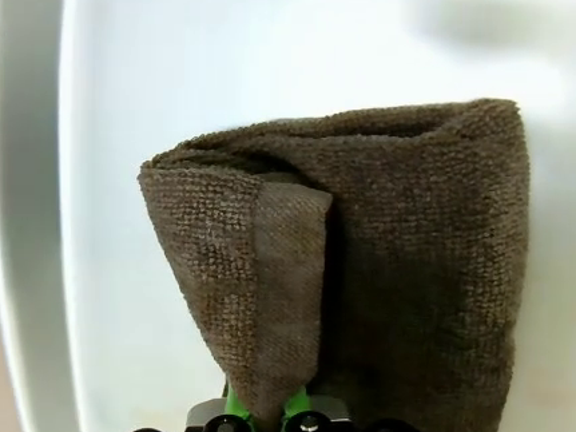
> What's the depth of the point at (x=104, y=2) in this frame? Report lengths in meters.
About 0.143 m
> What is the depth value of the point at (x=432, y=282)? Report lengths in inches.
About 4.3 in
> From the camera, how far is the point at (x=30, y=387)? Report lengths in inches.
About 7.2 in
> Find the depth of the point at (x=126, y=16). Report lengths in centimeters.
About 14.3 cm
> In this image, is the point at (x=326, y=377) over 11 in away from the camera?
No
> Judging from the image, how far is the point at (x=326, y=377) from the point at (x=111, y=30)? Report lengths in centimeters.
About 12.6 cm
